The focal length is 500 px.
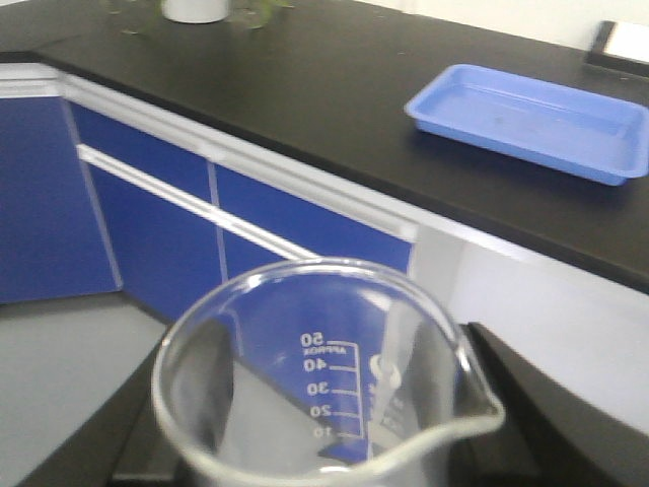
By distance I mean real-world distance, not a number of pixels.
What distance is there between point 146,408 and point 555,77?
1045mm

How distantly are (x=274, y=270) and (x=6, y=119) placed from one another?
114.8cm

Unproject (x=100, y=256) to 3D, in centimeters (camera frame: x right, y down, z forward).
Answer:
(-58.4, 7.9, 130.8)

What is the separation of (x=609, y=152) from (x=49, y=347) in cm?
137.0

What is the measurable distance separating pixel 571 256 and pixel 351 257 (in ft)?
1.073

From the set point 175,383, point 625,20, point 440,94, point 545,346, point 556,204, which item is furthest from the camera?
point 625,20

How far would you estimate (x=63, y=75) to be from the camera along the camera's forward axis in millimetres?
986

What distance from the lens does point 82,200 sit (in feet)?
3.910

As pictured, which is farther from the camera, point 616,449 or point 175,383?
point 175,383

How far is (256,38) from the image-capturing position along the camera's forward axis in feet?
3.487

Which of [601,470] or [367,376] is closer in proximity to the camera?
[601,470]

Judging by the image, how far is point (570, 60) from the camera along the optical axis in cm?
104.4

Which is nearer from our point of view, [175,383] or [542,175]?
[175,383]

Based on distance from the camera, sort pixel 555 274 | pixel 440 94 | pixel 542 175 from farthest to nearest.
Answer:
pixel 440 94
pixel 542 175
pixel 555 274

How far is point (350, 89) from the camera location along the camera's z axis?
879 millimetres

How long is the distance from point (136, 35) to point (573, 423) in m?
1.144

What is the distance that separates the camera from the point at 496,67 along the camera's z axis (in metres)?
0.992

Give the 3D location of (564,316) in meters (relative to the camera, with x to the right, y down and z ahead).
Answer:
(0.444, 0.167, 0.934)

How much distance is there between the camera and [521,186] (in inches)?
25.92

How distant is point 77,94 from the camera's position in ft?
3.298

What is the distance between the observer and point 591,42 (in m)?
1.100

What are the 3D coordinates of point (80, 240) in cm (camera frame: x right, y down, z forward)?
(-61.6, 3.8, 126.5)

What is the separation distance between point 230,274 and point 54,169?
0.477 metres
